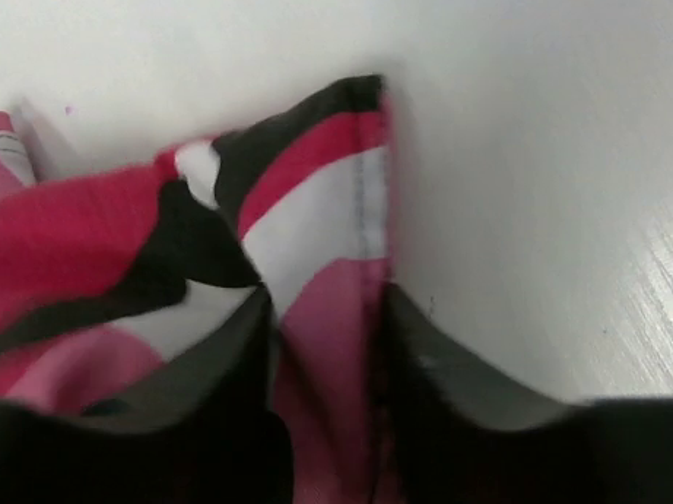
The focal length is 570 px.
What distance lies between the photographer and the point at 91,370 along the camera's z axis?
5.41 inches

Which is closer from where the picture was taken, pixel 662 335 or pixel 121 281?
pixel 662 335

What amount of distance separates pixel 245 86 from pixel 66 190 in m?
0.058

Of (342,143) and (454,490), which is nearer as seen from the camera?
(454,490)

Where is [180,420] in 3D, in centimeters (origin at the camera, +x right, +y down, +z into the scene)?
(-1.8, 2.0, 6.8)

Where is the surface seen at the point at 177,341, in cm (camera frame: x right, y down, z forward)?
(-3.9, 2.2, 14.2)

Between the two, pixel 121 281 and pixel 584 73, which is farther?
pixel 121 281

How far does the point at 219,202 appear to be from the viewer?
13.8 centimetres

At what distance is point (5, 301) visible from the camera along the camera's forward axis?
0.155 metres

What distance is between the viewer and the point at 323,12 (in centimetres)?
15.1

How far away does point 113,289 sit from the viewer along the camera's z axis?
15.2cm

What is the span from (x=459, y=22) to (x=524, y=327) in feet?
0.248

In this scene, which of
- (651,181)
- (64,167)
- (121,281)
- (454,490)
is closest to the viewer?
(454,490)

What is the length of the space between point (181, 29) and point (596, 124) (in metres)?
0.122

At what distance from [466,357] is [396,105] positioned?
73 mm

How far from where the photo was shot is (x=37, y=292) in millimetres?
155

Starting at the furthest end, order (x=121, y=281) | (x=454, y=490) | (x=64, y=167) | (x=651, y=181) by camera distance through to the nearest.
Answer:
(x=64, y=167) → (x=121, y=281) → (x=651, y=181) → (x=454, y=490)

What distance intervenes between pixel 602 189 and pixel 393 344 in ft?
0.194

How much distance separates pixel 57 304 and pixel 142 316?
0.026 meters

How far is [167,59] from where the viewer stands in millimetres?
175

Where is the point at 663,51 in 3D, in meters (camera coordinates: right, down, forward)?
(0.070, -0.043, 0.119)

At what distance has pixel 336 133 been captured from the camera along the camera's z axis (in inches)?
5.06

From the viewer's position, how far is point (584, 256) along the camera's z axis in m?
0.132
